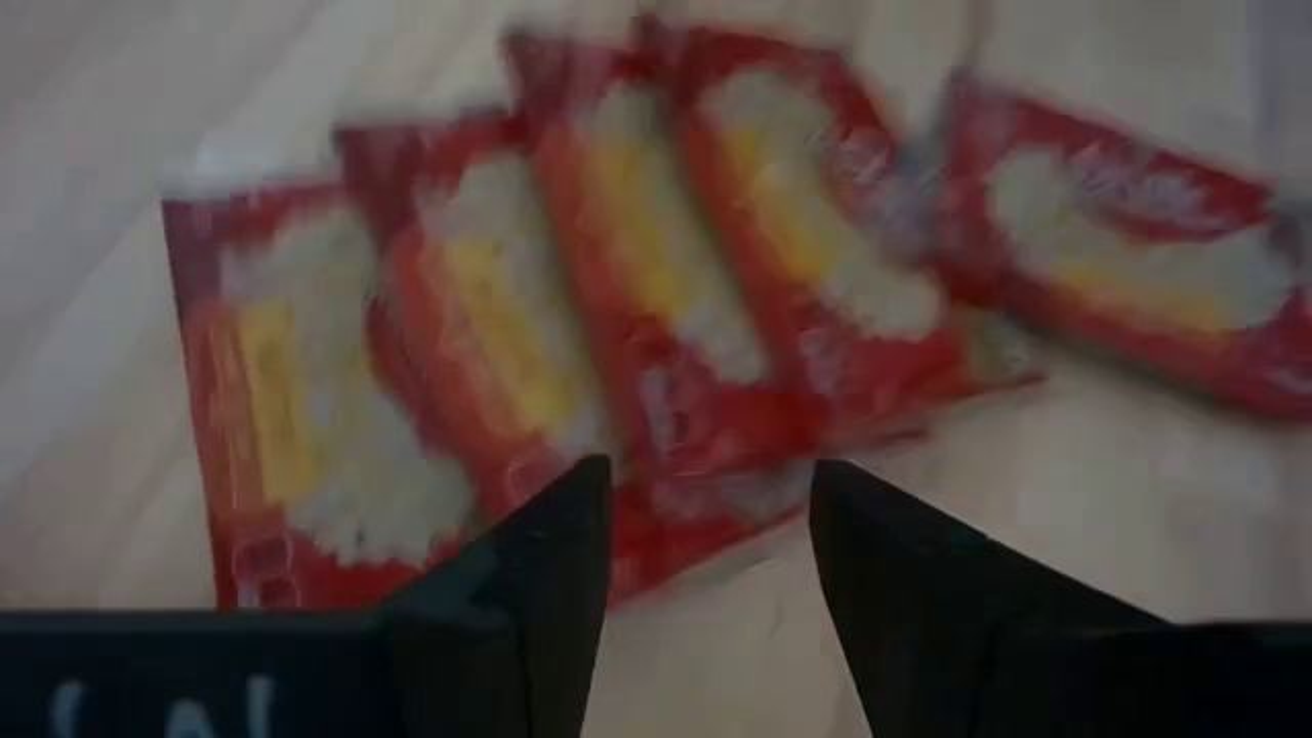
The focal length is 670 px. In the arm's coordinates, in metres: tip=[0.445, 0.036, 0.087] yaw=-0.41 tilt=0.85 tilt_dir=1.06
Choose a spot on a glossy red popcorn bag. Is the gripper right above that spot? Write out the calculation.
Glossy red popcorn bag: pixel (339, 495)
Spot straight below the gripper: (668, 581)
Error right in the picture ~ -0.091 m
Error up in the picture ~ 0.023 m
Picture right, in the arm's axes = (cos(yaw), sin(yaw)) = (cos(-0.41), sin(-0.41)) = (0.917, -0.399)
Picture up, in the arm's axes = (-sin(yaw), cos(yaw)) = (0.399, 0.917)
Move = error right * picture right + error up * picture up = -0.091 * (0.917, -0.399) + 0.023 * (0.399, 0.917) = (-0.074, 0.057) m
New position = tip + move = (0.445, 0.036) + (-0.074, 0.057) = (0.371, 0.093) m
Distance to move = sqrt((-0.074)**2 + 0.057**2) = 0.093 m
Lined up (within 0.02 m)? 0.093 >= 0.02, so no
